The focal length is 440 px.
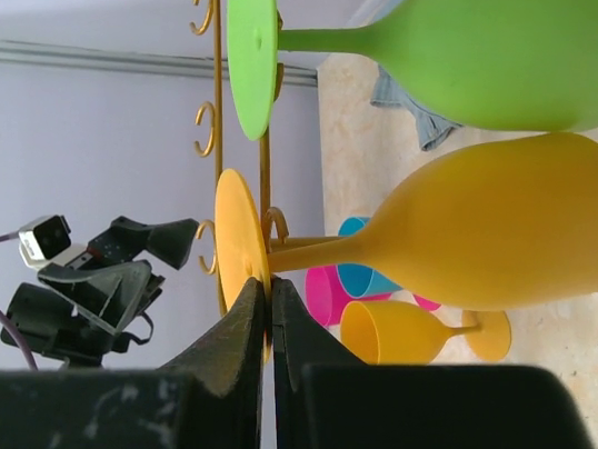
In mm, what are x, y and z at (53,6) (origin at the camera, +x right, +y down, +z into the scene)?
(-395, -352, 681)

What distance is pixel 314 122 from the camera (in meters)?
1.009

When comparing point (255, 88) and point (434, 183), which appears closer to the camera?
point (255, 88)

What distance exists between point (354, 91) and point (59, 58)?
56.3 centimetres

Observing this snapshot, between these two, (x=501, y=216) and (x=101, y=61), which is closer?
(x=501, y=216)

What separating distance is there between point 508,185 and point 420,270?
0.047 metres

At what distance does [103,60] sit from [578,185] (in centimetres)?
88.3

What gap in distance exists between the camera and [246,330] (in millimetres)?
95

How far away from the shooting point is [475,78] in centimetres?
17.4

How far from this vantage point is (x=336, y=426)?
0.104 ft

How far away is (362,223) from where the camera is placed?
455mm

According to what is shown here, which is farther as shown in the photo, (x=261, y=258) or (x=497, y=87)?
(x=497, y=87)

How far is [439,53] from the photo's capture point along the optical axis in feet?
0.560

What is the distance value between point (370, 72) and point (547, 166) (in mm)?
608

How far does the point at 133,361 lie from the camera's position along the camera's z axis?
0.844m

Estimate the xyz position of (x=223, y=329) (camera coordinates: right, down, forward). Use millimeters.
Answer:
(-17, 23, 95)

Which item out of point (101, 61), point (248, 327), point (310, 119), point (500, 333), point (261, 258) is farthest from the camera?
point (310, 119)

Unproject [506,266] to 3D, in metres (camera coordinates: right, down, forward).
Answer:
(0.078, 0.016, 0.166)

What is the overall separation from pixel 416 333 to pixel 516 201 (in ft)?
0.966

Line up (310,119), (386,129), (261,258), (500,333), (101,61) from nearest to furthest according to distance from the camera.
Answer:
(261,258) < (500,333) < (386,129) < (101,61) < (310,119)

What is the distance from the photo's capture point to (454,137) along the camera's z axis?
1.800 feet

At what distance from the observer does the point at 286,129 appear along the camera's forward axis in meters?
0.986

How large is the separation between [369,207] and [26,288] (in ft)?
1.696
